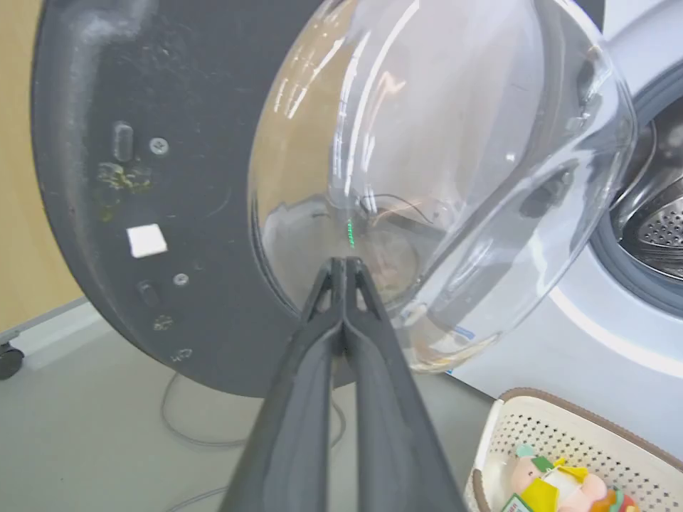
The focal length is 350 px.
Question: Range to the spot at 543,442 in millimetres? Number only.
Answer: 531

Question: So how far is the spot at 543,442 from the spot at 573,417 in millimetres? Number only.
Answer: 69

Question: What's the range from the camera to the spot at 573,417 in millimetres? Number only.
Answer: 496

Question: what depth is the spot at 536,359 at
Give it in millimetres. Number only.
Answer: 554

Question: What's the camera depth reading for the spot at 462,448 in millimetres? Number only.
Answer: 578

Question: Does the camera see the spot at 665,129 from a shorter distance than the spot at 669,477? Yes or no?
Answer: no

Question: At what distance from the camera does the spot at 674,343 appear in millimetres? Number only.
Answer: 445

